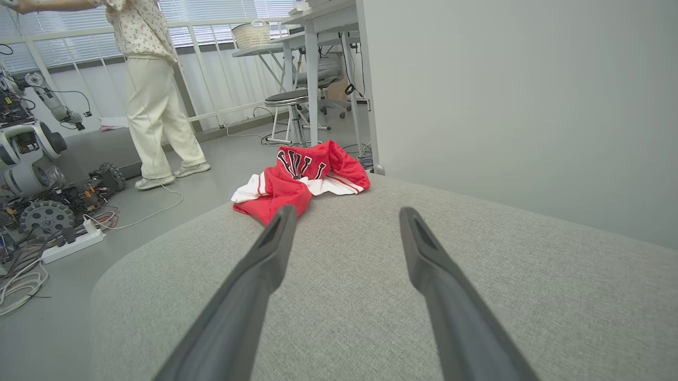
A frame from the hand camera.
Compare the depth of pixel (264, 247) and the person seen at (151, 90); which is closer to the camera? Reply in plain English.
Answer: Comparing how far pixel (264, 247) and the person seen at (151, 90) are from the camera, the nearer is pixel (264, 247).
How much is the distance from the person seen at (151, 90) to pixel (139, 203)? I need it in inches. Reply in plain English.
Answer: In the real scene, the person seen at (151, 90) and pixel (139, 203) are separated by 28.7in, point to point.
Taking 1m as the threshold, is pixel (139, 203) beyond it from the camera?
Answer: yes
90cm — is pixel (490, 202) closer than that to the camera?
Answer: yes
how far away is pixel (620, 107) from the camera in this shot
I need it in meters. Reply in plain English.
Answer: The range from the camera to pixel (620, 107) is 0.386m.
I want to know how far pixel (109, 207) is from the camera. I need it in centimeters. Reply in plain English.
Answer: Pixel (109, 207) has a depth from the camera of 172.0cm.
